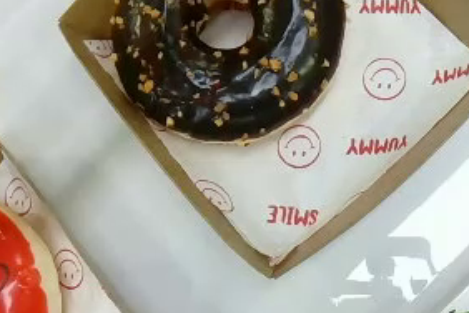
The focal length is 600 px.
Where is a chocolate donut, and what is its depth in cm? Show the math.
Pixel: (208, 92)
Edges: (112, 29), (343, 29)
Span in pixels = 343 - 112 = 231 px
True span ≈ 9.2 cm
Depth = focal length × true span / span in pixels = 600 × 9.2 / 231 = 23.9 cm
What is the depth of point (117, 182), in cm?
25.6
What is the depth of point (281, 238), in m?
0.227
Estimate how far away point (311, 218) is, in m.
0.228
